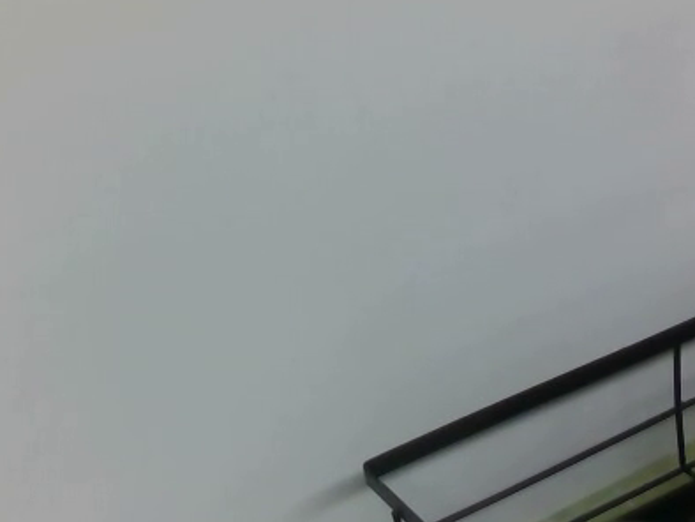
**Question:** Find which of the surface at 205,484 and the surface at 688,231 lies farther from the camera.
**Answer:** I think the surface at 688,231.

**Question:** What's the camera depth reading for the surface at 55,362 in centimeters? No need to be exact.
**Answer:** Its depth is about 45 centimeters.

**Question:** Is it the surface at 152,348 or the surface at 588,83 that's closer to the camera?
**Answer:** The surface at 152,348, I think.

